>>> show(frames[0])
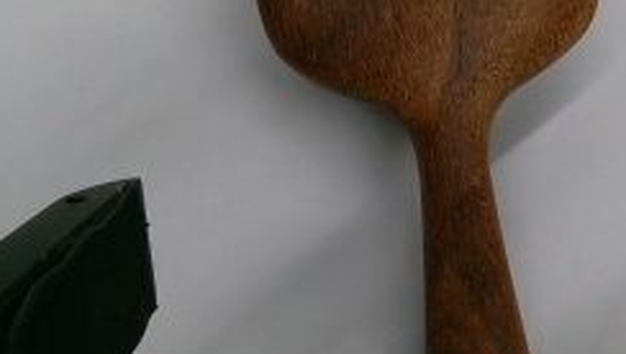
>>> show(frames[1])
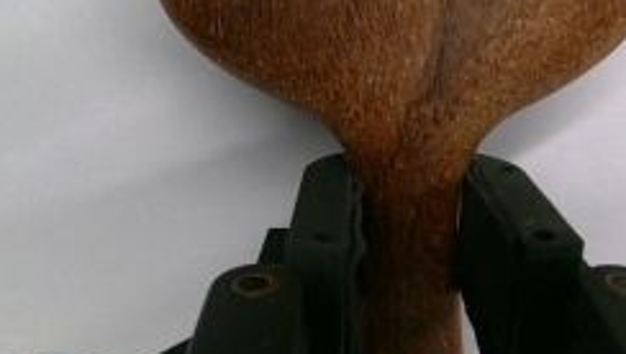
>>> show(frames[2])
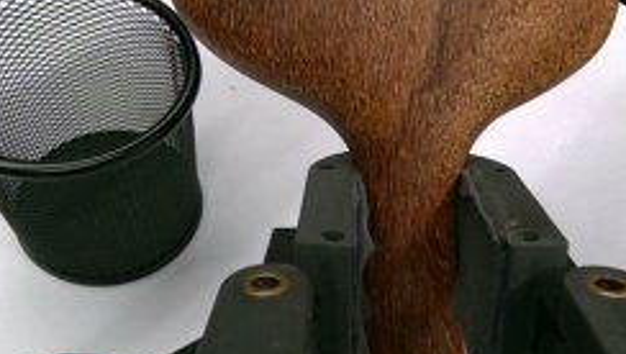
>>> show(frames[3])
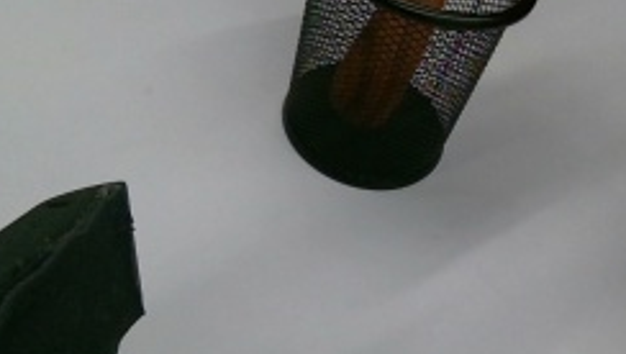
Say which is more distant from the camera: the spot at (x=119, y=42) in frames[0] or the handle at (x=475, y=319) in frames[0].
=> spot at (x=119, y=42) in frames[0]
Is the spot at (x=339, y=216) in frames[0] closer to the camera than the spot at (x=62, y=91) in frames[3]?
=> yep
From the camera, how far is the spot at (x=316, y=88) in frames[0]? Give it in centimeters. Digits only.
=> 16.2
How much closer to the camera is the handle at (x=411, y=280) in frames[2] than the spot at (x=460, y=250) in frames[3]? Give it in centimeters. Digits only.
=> 14.7
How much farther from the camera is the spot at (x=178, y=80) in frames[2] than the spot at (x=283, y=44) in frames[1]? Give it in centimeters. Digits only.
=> 15.1
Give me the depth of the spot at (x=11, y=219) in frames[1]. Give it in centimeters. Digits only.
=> 11.9
